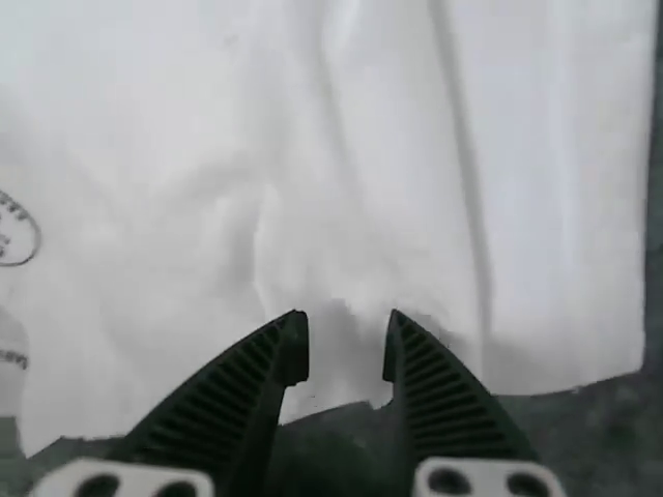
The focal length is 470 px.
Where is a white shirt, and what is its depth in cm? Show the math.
Location: (312, 155)
Endpoints: (38, 228), (642, 228)
Size in the image = 642 − 38 = 604 px
Real size ≈ 16.8 cm
Depth = focal length × real size / size in the image = 470 × 16.8 / 604 = 13.1 cm
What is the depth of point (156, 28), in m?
0.11
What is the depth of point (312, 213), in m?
0.13
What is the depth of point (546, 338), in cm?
13.0
